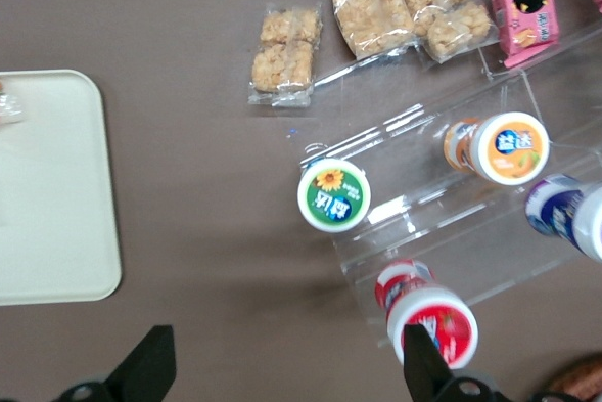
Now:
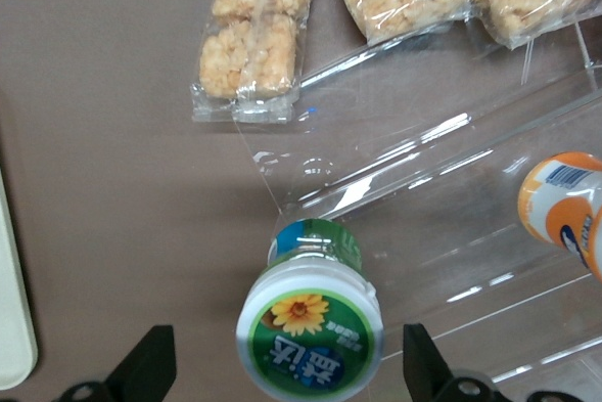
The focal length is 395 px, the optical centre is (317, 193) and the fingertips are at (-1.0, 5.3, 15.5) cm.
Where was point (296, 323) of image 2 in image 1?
[328, 184]
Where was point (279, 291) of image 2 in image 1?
[319, 168]
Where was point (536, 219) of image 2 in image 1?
[451, 154]
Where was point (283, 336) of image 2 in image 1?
[321, 191]
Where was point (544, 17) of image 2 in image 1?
[457, 45]
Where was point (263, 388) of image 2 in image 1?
[310, 220]
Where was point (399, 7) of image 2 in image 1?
[374, 38]
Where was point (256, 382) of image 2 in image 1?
[307, 216]
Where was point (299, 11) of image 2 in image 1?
[314, 39]
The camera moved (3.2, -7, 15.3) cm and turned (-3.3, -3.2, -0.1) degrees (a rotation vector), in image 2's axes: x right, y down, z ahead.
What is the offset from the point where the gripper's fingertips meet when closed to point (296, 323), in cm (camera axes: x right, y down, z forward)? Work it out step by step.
Same point in image 1: (328, 184)
Lens distortion: small
Corrected for the turn = (328, 184) rotated by (3.3, 3.2, 0.1) degrees = (350, 161)
Parallax in y = 161 - 323 = -162 px
Pixels from centre = 161 - 193 = -32 px
Depth = (focal length * move down - pixels from centre * move ahead) / parallax = (395 * (-7) - (-32) * 15.3) / (-162) = (-2765 - (-489.6)) / (-162) = -2275.4 / (-162) = 14.0 cm
Right of the camera = (x - centre x) * depth / focal length = (296 - 317) * 14.0 / 395 = -0.7 cm
Down from the camera = (y - centre y) * depth / focal length = (323 - 193) * 14.0 / 395 = 4.6 cm
Offset = (right, down, depth) - fingertips = (-0.7, 4.6, 14.0) - (-1.0, 5.3, 15.5) = (0.3, -0.7, -1.5) cm
Would closing now pinch that exact spot? yes
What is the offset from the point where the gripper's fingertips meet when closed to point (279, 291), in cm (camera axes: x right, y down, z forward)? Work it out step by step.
Same point in image 1: (319, 168)
Lens distortion: small
Corrected for the turn = (319, 168) rotated by (3.3, 3.2, 0.1) degrees = (341, 145)
Parallax in y = 145 - 291 = -146 px
Pixels from centre = 145 - 193 = -48 px
Depth = (focal length * move down - pixels from centre * move ahead) / parallax = (395 * (-7) - (-48) * 15.3) / (-146) = (-2765 - (-734.4)) / (-146) = -2030.6 / (-146) = 13.9 cm
Right of the camera = (x - centre x) * depth / focal length = (279 - 317) * 13.9 / 395 = -1.3 cm
Down from the camera = (y - centre y) * depth / focal length = (291 - 193) * 13.9 / 395 = 3.4 cm
Offset = (right, down, depth) - fingertips = (-1.3, 3.4, 13.9) - (-1.0, 5.3, 15.5) = (-0.3, -1.9, -1.6) cm
Would closing now pinch that exact spot? no
